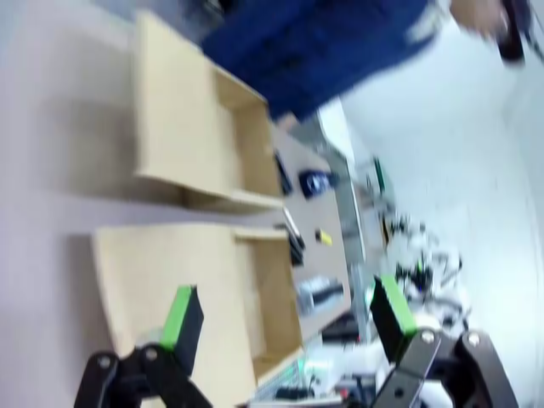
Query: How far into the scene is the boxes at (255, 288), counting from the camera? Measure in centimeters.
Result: 60
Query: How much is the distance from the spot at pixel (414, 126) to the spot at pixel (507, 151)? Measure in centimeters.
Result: 120
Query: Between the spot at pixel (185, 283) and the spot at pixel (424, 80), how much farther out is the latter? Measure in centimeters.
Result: 218
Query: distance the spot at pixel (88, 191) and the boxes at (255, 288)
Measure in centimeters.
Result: 38
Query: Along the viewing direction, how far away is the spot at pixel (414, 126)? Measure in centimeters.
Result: 323
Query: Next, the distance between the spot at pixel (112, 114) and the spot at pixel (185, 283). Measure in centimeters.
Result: 25
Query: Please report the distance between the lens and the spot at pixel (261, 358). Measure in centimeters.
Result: 53
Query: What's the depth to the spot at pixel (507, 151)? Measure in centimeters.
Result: 280
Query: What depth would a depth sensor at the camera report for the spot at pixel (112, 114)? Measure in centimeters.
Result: 38
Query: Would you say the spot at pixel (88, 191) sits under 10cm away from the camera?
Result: No.
